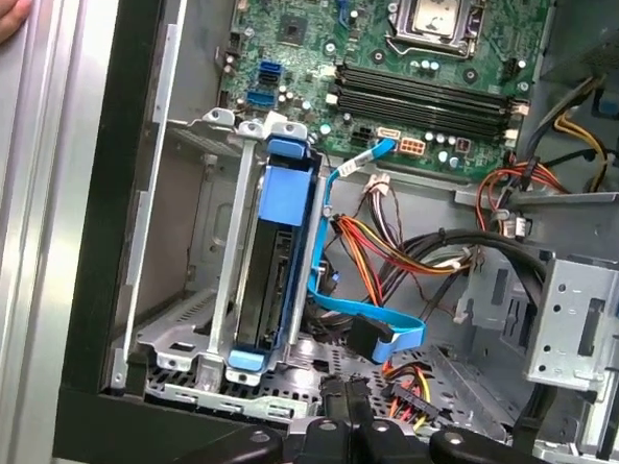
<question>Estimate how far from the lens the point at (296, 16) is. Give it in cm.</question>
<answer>33.2 centimetres from the camera.</answer>
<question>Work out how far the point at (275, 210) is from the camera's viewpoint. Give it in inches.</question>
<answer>It's roughly 7.9 inches from the lens.</answer>
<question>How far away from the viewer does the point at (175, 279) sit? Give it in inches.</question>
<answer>Depth: 12.5 inches.</answer>
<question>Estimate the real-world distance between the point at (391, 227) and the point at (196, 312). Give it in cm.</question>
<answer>Looks like 15.7 centimetres.</answer>
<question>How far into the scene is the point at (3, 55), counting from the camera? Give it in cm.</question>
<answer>It's roughly 35.7 centimetres from the lens.</answer>
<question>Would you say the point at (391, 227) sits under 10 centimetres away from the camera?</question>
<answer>No.</answer>
